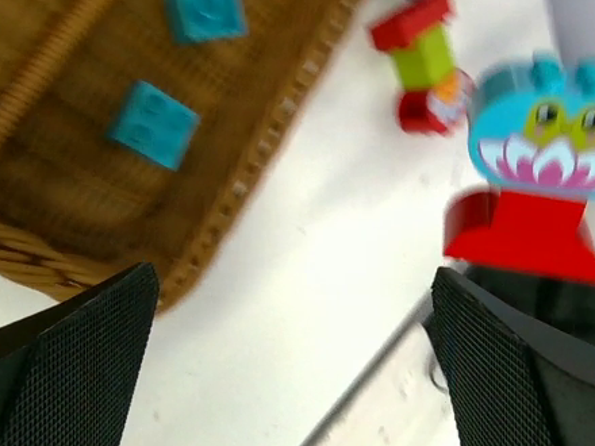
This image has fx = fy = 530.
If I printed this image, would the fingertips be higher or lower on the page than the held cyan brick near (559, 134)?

lower

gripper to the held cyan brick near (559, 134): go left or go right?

right

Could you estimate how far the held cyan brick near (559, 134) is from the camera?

173 mm

